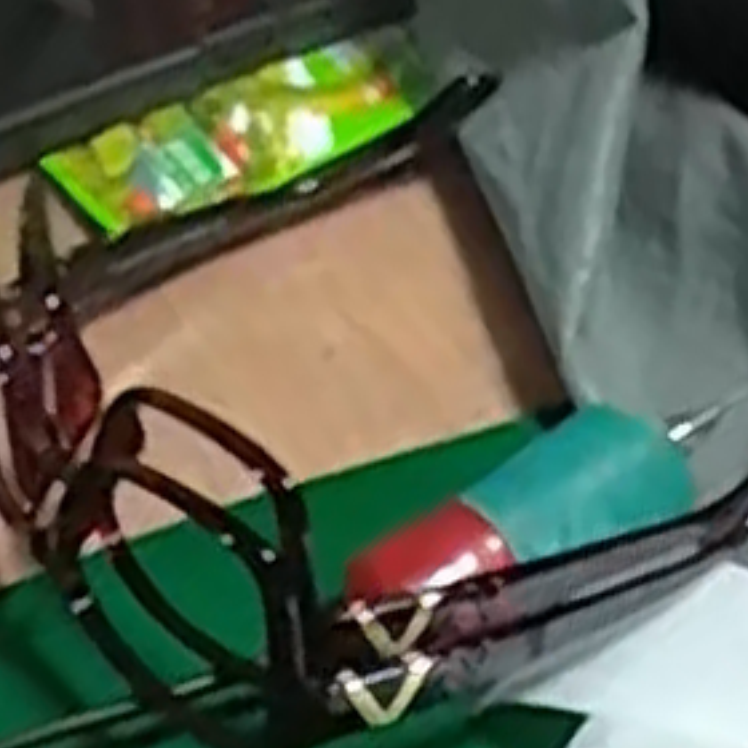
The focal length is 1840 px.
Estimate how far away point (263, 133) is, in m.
0.453
